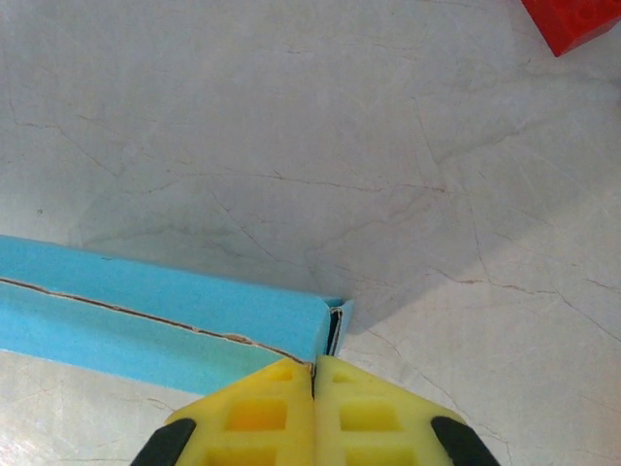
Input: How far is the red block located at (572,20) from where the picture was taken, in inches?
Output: 7.7 in
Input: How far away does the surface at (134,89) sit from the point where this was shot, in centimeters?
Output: 25.7 cm
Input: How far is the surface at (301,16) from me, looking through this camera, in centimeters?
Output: 24.0 cm
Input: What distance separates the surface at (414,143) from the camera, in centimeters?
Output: 22.4 cm
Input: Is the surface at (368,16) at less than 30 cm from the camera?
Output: yes
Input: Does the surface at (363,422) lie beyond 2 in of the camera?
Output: yes
